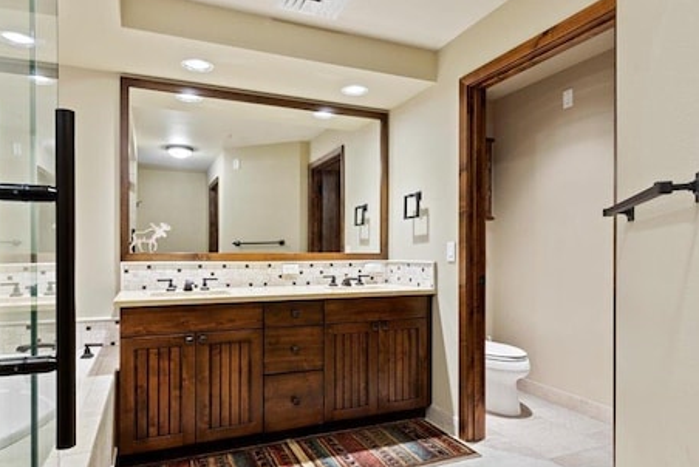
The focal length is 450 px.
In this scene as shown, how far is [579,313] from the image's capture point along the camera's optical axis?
3.07 meters

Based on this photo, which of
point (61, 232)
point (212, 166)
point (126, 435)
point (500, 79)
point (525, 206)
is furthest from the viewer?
point (525, 206)

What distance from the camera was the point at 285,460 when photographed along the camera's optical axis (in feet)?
7.38

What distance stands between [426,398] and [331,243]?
122 centimetres

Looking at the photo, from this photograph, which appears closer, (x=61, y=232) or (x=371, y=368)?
(x=61, y=232)

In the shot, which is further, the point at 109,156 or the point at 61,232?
the point at 109,156

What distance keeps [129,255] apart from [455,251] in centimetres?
193

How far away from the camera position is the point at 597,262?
2965 millimetres

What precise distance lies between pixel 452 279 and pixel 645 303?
52.0 inches

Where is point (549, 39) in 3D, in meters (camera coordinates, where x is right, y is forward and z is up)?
(0.91, 2.14, 0.88)

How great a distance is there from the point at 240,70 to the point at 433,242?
5.09 feet

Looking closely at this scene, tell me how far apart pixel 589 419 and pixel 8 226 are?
324 centimetres

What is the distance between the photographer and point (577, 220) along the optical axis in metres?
3.11

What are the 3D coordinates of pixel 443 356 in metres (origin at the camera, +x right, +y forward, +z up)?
(0.57, 2.75, -0.76)

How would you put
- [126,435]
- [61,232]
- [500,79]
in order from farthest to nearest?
[500,79] > [126,435] > [61,232]

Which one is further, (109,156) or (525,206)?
(525,206)

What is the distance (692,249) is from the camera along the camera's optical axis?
1.17m

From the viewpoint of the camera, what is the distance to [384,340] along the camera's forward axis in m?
2.71

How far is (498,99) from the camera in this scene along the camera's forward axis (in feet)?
12.5

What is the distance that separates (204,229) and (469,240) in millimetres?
1646

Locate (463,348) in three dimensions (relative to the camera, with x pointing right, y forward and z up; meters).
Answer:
(0.65, 2.58, -0.67)

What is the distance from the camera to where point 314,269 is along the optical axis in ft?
10.3

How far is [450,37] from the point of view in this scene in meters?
2.73
